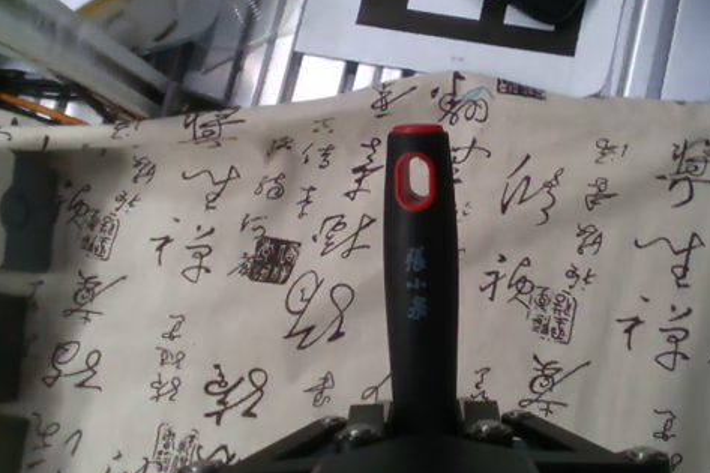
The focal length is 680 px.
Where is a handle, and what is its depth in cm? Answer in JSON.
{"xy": [419, 215], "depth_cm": 14.5}
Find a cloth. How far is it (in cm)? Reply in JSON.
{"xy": [686, 263], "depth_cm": 41.2}
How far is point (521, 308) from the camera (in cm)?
41.7
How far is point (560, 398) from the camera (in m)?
0.405
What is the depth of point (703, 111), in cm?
42.2
